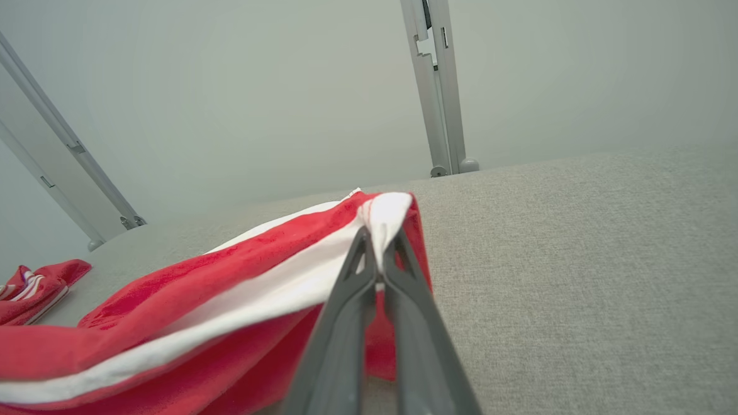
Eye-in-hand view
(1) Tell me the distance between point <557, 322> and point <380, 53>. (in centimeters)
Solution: The 3D distance between point <557, 322> and point <380, 53> comes to 54.5 cm.
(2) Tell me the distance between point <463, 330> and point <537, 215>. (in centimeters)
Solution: The 3D distance between point <463, 330> and point <537, 215> comes to 13.7 cm.
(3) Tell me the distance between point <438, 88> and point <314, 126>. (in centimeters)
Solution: The 3D distance between point <438, 88> and point <314, 126> comes to 27.6 cm.
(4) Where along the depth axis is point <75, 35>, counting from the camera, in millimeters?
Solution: Looking through the camera, point <75, 35> is about 687 mm away.
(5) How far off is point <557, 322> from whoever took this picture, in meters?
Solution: Point <557, 322> appears at a camera distance of 0.190 m.
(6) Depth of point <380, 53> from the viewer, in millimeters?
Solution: From the viewpoint of this photo, point <380, 53> is 586 mm away.
